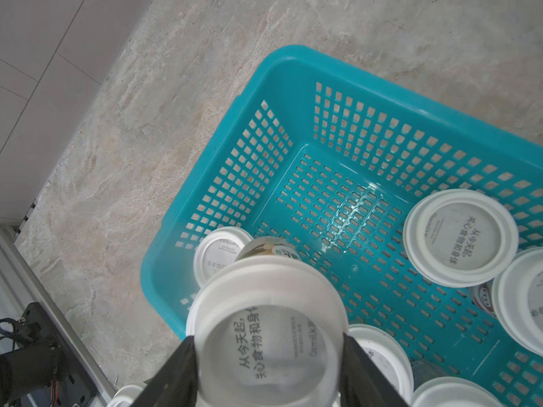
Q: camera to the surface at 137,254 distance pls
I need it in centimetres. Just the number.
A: 36.3
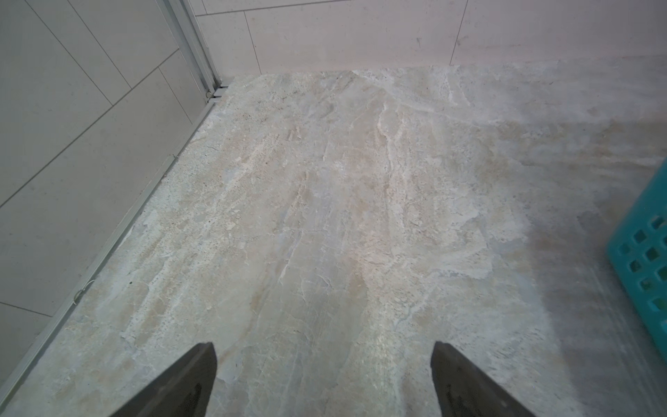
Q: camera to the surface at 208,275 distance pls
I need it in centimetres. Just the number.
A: 18.8
